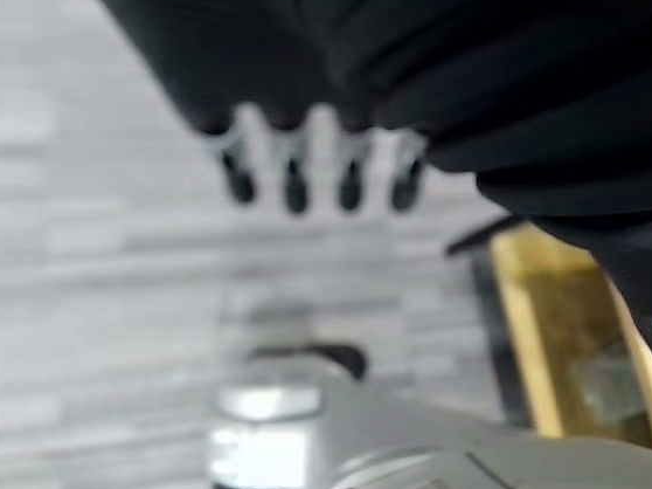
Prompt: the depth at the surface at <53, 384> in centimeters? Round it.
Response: approximately 51 centimeters

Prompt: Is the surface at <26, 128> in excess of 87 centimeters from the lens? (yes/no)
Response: no

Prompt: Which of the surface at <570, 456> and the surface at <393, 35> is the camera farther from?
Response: the surface at <570, 456>

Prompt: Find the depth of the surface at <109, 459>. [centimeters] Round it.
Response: approximately 49 centimeters

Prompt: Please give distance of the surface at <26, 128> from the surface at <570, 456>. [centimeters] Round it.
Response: approximately 80 centimeters

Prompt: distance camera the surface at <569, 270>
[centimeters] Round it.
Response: approximately 54 centimeters

